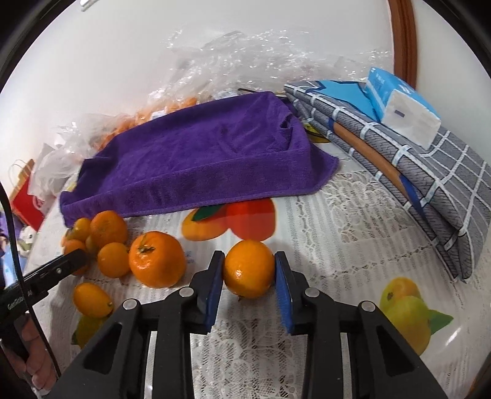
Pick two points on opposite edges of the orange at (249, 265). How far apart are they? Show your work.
Real size ≈ 3.5 cm
Opposite edges: (249, 239), (249, 299)
Size in the image = 299 − 239 = 60 px
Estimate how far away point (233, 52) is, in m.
0.313
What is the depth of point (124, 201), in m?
0.166
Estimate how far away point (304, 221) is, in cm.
14.6
